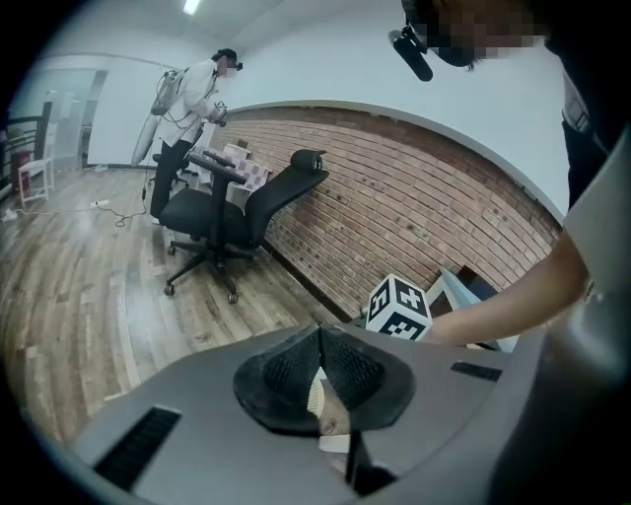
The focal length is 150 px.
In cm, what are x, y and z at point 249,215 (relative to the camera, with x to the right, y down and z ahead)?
(-43.8, -22.6, 91.9)

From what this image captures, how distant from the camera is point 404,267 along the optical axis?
32.46 inches

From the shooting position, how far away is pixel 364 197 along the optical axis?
0.92 metres

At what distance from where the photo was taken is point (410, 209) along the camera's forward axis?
2.538 feet

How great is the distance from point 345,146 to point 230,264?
4.099ft

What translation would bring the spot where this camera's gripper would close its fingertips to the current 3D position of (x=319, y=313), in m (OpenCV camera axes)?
(0.016, 0.428, 0.975)

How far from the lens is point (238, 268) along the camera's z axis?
3.584ft

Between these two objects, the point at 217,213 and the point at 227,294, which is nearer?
the point at 217,213

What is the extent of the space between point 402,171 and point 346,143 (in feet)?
1.49

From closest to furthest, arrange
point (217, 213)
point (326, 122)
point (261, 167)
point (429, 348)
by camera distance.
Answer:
1. point (429, 348)
2. point (217, 213)
3. point (326, 122)
4. point (261, 167)

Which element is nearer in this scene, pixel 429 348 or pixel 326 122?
pixel 429 348

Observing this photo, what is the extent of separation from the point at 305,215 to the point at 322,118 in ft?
2.76

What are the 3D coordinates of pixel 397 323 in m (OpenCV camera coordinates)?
(0.096, 0.087, 0.154)

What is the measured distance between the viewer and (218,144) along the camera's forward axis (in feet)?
7.03

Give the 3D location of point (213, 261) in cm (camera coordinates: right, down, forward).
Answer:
(-64.1, 7.4, 82.0)

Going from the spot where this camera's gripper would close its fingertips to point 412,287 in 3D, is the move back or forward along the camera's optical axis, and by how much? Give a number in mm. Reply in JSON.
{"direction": "forward", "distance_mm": 85}

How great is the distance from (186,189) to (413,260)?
1496 mm

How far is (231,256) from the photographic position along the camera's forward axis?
3.358 ft

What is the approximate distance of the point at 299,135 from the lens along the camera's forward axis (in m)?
1.15

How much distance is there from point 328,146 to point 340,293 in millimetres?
1126

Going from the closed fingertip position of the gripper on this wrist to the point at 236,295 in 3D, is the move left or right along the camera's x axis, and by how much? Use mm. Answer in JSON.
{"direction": "left", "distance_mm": 498}

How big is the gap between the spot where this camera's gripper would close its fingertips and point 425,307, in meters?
0.15

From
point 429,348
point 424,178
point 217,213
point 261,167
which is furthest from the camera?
point 261,167

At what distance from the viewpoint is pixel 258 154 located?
1474 mm

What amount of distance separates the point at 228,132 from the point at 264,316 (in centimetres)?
288.7

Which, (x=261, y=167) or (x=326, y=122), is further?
(x=261, y=167)

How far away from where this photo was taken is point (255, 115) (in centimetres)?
148.7
